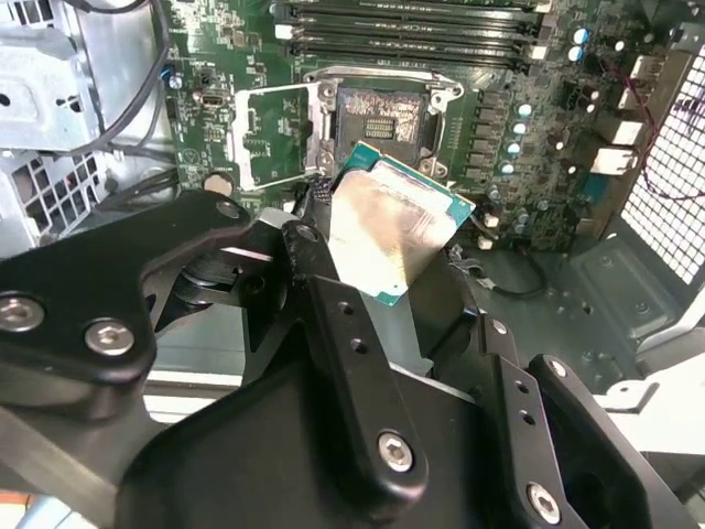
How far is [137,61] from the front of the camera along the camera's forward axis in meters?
0.287

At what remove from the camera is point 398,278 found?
15.7cm

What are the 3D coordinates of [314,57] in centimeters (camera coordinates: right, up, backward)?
(-2.2, 12.7, -27.0)

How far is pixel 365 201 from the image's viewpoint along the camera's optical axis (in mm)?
139

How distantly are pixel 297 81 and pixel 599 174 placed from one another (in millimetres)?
215

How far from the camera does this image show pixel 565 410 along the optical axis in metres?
0.099

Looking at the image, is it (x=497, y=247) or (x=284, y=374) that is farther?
(x=497, y=247)

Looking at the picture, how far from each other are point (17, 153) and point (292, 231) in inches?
8.76

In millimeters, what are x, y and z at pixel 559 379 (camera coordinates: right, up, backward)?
(50, -28, -105)

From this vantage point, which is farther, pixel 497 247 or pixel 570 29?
pixel 497 247

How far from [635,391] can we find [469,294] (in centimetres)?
15.8

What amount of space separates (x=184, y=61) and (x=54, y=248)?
0.246m

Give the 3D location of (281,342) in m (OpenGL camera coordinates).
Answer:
(-0.015, -0.017, -0.094)

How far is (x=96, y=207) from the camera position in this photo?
325mm

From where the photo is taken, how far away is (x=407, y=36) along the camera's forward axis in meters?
0.261

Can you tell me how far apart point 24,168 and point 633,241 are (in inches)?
14.57

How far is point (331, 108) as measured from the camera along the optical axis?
0.284m

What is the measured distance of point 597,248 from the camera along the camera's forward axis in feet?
0.950

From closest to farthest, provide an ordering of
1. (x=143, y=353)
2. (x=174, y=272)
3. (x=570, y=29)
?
1. (x=143, y=353)
2. (x=174, y=272)
3. (x=570, y=29)

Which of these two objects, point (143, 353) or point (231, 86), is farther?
point (231, 86)

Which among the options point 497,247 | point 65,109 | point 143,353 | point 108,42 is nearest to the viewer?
point 143,353

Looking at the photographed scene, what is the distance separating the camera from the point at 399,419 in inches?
2.64

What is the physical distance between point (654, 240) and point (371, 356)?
0.834 feet
